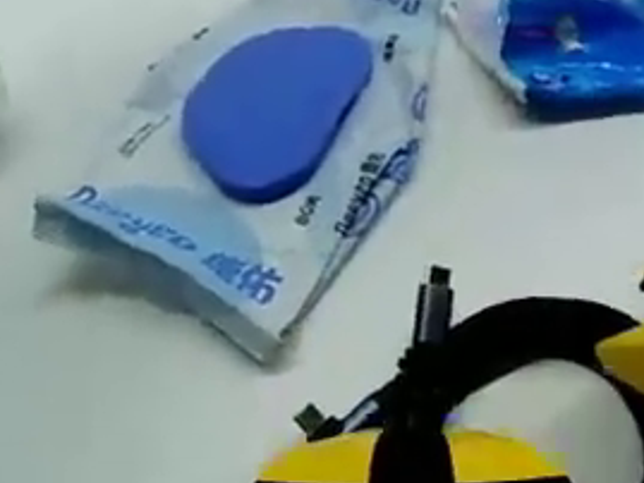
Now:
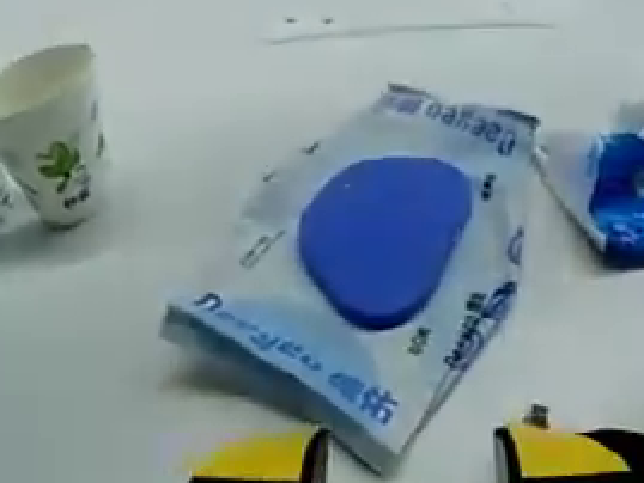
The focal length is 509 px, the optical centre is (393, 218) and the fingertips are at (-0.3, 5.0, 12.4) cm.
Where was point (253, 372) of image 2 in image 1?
[127, 263]
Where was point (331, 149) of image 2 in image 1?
[221, 31]
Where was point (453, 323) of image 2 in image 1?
[346, 187]
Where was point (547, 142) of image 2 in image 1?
out of view
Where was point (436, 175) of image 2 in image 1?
[333, 42]
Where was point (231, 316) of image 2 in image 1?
[104, 206]
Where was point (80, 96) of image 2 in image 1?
out of view
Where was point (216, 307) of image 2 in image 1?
[91, 199]
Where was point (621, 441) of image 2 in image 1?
[532, 314]
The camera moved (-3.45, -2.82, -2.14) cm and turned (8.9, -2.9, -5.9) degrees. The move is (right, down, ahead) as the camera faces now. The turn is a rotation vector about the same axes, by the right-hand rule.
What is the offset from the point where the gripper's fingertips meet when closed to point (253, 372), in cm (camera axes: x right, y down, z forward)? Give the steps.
Match in image 1: (127, 263)
Lens distortion: too large to triangulate
Depth by eye ≈ 17.7 cm
Right of the camera ≈ -5.2 cm
Down from the camera ≈ 5.7 cm
From the fingertips = (right, down, depth) − fingertips = (-5.2, 5.7, 17.7) − (-0.3, 5.0, 12.4) = (-4.9, 0.7, 5.3) cm
Would the fingertips close on that exact spot? no
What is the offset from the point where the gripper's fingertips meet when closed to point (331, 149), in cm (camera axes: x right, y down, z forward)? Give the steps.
Match in image 1: (221, 31)
Lens distortion: too large to triangulate
Depth by eye ≈ 28.1 cm
Right of the camera = (x − centre x) × depth ÷ focal length = (331 − 393) × 28.1 ÷ 509 = -3.4 cm
Down from the camera = (y − centre y) × depth ÷ focal length = (149 − 218) × 28.1 ÷ 509 = -3.8 cm
From the fingertips = (right, down, depth) − fingertips = (-3.4, -3.8, 28.1) − (-0.3, 5.0, 12.4) = (-3.1, -8.8, 15.7) cm
Would the fingertips close on that exact spot? no
